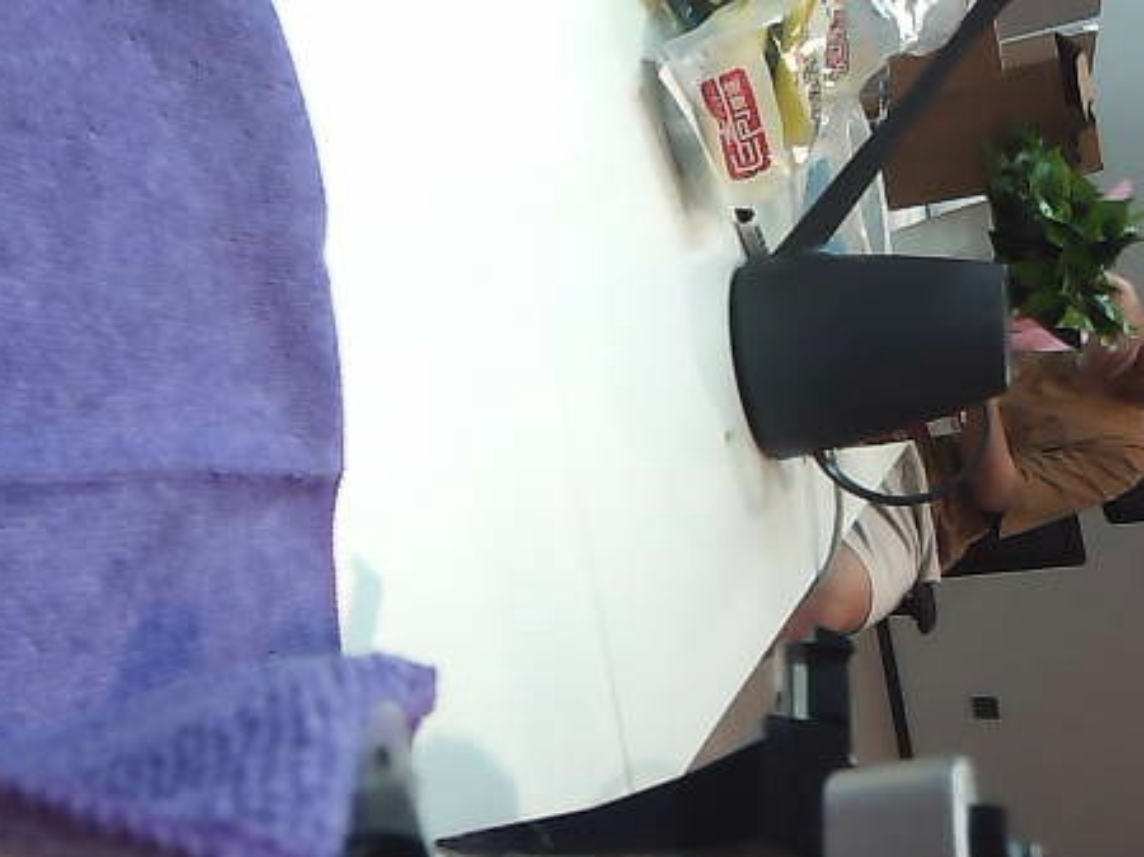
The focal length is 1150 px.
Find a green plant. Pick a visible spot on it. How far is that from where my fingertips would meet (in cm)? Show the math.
Where the fingertips would meet: pixel (340, 791), depth ~ 9.5 cm
Green plant: pixel (1061, 235), depth ~ 133.0 cm
Ahead = object depth - fingertip depth = 133.0 - 9.5 = 123.5 cm
Right of the fingertips ~ 70.6 cm
Down from the fingertips ~ -14.5 cm
Total distance = sqrt(ahead**2 + right**2 + down**2) = sqrt(123.5**2 + 70.6**2 + (-14.5)**2) = 143.0 cm
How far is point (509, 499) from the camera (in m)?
0.469
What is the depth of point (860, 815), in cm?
18.6
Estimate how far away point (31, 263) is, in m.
0.272
